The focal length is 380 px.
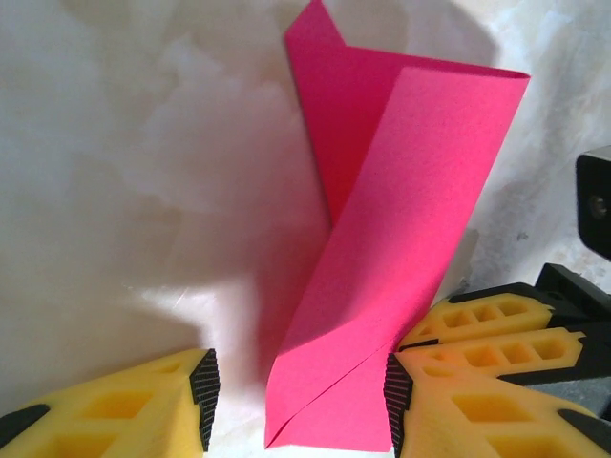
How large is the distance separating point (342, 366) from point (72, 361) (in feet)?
0.256

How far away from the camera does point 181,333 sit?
0.294ft

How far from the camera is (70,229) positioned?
2.58 inches

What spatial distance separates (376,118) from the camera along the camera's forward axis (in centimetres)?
8.3

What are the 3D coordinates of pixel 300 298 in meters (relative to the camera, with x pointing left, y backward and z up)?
(0.000, -0.110, -0.019)

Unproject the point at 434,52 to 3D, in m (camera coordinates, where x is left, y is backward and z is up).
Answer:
(-0.038, -0.103, 0.050)

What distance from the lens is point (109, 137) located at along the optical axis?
2.51 inches

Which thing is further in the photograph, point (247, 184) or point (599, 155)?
point (599, 155)

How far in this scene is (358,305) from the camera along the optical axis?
0.111 metres

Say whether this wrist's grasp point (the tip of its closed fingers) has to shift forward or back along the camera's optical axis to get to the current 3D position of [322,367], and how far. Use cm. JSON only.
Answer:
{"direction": "forward", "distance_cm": 2.2}

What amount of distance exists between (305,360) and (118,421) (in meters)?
0.060

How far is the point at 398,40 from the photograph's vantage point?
3.68 inches

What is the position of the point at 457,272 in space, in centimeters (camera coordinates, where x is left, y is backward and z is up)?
(-7.1, -16.8, -1.8)

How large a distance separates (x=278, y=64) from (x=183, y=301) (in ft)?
0.184

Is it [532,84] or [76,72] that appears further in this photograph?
[532,84]

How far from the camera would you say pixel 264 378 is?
11.6cm

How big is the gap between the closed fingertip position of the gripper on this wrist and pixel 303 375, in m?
0.021

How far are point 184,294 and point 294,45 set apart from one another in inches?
2.32

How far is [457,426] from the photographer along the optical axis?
59mm

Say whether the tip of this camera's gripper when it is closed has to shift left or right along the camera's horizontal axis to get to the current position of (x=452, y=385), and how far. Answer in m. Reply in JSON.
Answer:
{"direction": "right", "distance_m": 0.029}

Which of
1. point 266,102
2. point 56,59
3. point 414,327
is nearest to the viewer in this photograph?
point 56,59

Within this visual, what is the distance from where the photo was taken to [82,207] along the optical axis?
0.065 meters

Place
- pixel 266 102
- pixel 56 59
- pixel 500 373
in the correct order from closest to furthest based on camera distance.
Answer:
pixel 56 59 → pixel 266 102 → pixel 500 373

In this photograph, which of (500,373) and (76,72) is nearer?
(76,72)

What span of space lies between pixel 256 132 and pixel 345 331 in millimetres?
66

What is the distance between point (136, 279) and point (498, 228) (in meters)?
0.162

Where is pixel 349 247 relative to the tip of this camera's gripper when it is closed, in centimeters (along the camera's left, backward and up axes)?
(-1.2, -0.5, 3.0)
